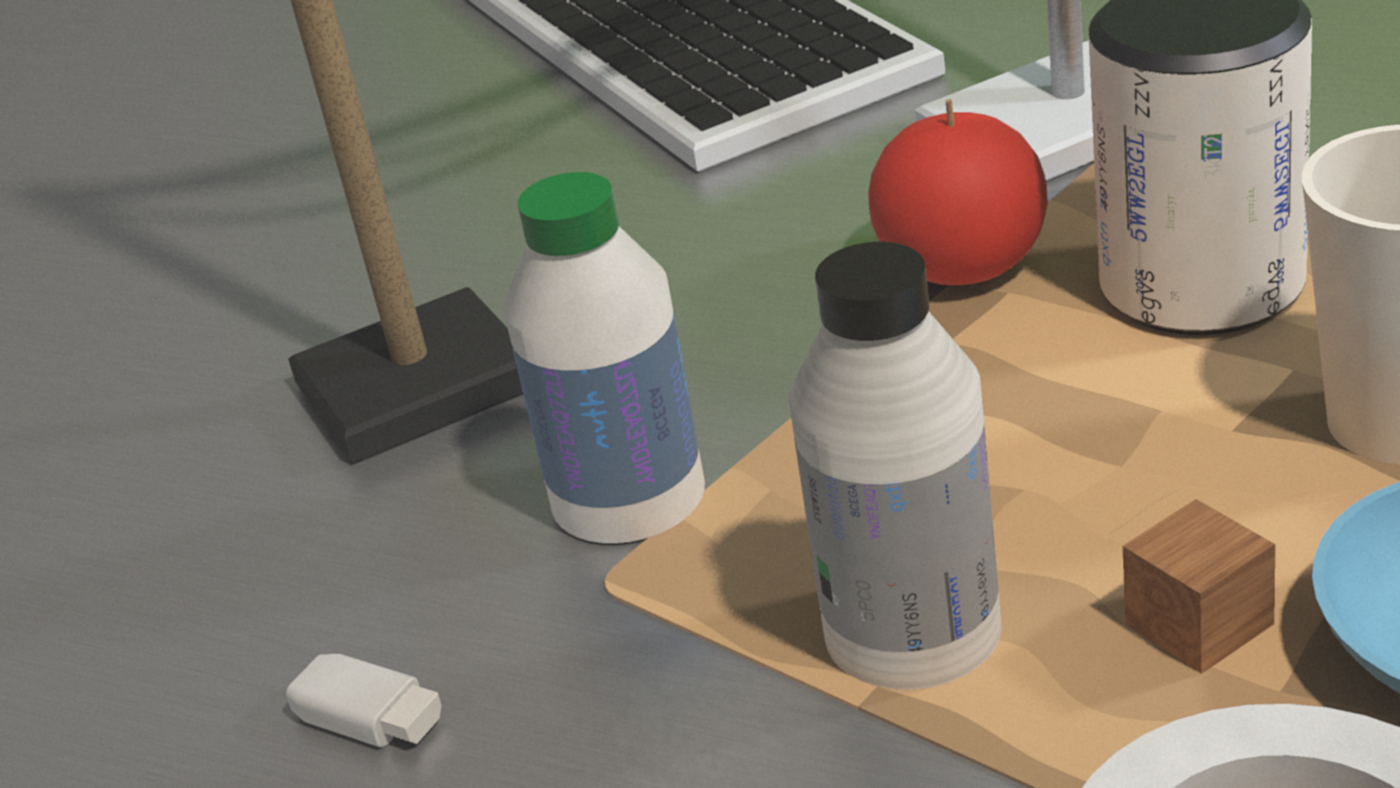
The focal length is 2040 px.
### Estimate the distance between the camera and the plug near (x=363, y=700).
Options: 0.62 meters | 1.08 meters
0.62 meters

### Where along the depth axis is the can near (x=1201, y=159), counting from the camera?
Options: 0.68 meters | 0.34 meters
0.68 meters

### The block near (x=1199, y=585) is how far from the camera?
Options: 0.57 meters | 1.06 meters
0.57 meters

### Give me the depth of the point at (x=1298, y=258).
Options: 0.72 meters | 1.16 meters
0.72 meters

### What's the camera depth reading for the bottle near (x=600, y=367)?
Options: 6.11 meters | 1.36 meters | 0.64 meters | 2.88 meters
0.64 meters

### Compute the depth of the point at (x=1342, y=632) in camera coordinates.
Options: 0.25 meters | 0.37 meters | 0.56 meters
0.56 meters

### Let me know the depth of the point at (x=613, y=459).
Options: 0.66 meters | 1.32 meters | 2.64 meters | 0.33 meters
0.66 meters

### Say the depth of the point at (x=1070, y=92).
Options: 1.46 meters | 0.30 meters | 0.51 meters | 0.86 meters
0.86 meters

